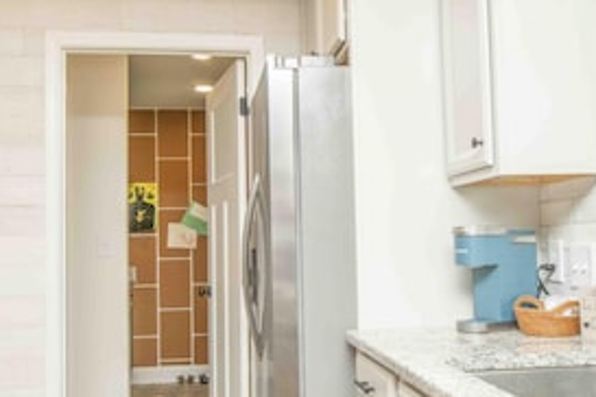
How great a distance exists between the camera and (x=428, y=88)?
2.22 metres

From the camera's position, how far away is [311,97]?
211cm

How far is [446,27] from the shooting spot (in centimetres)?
218

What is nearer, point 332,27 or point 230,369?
point 332,27

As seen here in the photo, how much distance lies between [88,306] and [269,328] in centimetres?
183

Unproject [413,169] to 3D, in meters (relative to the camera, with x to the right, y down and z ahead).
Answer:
(0.37, -0.09, 2.19)

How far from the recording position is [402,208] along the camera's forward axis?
7.12 feet

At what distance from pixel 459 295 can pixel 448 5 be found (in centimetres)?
93

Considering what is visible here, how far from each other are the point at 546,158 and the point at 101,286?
2.60 metres

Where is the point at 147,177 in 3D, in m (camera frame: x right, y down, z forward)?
(-1.35, -0.18, 6.04)

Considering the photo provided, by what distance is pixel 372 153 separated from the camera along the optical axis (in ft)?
7.06

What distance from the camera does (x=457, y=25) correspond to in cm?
210

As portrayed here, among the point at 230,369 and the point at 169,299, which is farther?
the point at 169,299

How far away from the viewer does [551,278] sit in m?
2.13

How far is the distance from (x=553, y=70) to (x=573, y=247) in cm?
53

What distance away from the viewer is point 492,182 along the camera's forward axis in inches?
83.0

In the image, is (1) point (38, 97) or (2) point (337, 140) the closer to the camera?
(2) point (337, 140)

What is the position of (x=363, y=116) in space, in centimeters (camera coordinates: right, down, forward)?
(21, -26, 215)

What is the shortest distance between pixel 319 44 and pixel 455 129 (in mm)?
779

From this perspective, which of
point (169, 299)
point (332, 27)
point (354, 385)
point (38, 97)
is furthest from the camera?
point (169, 299)

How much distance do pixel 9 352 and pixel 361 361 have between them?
5.40 feet

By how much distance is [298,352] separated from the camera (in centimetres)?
203

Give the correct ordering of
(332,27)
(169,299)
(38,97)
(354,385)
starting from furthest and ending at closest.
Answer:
1. (169,299)
2. (38,97)
3. (332,27)
4. (354,385)
